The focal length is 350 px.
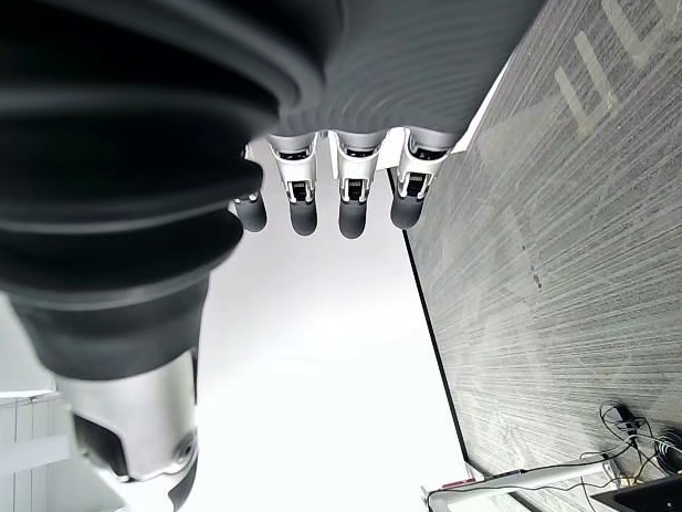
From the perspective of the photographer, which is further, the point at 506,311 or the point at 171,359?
the point at 506,311

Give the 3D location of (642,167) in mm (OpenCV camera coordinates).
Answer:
(614, -179, 753)

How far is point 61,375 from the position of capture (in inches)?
2.94

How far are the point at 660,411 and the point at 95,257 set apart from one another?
1156 mm

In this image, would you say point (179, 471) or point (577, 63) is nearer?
point (179, 471)

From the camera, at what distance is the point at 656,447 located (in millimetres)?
844

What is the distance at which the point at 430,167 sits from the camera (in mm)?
148

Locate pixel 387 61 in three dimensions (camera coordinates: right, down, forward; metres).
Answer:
(0.008, -0.034, 0.065)

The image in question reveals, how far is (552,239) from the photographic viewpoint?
116.3 centimetres

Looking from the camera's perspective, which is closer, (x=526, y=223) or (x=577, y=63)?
(x=577, y=63)

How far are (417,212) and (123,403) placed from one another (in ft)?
0.50

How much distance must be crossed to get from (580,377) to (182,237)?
4.510 feet

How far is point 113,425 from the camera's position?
0.299 ft

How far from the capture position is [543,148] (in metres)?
1.14

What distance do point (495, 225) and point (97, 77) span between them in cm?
160.0

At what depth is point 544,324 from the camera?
4.174 ft

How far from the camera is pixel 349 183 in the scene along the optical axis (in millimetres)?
158

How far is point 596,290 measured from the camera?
3.238 feet

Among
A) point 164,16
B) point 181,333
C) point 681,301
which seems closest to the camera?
point 164,16

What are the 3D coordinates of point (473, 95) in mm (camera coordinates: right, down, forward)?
(27, -32, 75)

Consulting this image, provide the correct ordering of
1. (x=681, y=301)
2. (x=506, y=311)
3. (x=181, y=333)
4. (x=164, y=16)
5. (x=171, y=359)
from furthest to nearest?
(x=506, y=311) → (x=681, y=301) → (x=171, y=359) → (x=181, y=333) → (x=164, y=16)

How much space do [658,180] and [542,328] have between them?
0.71 meters

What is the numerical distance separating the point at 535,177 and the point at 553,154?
0.12 metres
